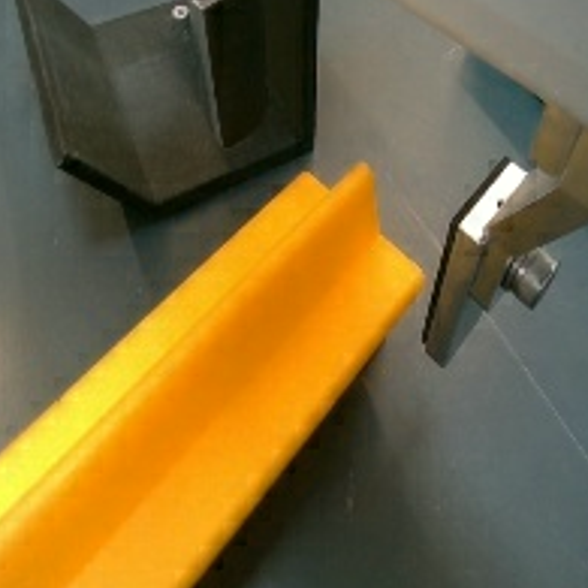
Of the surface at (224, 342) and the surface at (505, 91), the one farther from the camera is the surface at (505, 91).
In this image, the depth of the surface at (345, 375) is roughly 13 centimeters.
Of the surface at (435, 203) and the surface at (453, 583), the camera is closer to the surface at (453, 583).
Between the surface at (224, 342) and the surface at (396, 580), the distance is 7 centimeters.
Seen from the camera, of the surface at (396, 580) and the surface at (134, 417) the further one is the surface at (396, 580).
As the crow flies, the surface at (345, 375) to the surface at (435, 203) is 10 centimeters.
